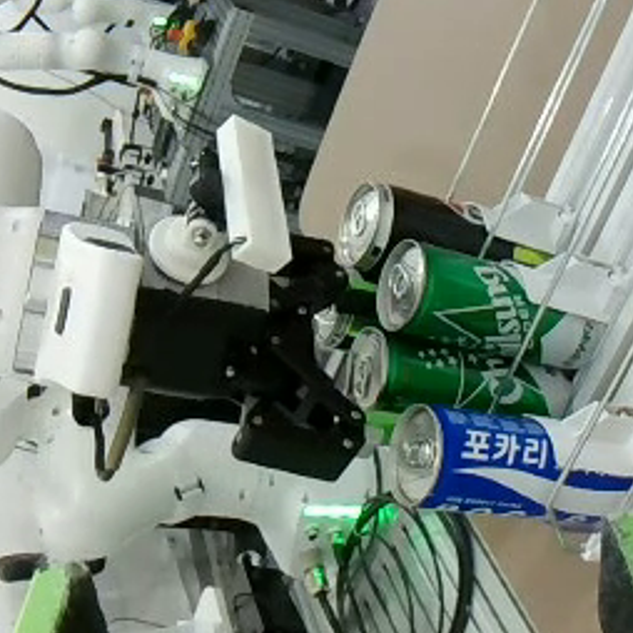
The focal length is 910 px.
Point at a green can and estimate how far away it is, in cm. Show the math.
Pixel: (467, 302)
Edge pixels: (479, 352), (501, 265)
Span in pixels = √((501 − 479)² + (352 − 265)²) = 90 px
Real span ≈ 5.0 cm
Distance from the camera = focal length × real span / span in pixels = 910 × 5.0 / 90 = 50.6 cm
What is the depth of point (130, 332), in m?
0.39
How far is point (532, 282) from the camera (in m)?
0.52
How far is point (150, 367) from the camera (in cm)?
42.9
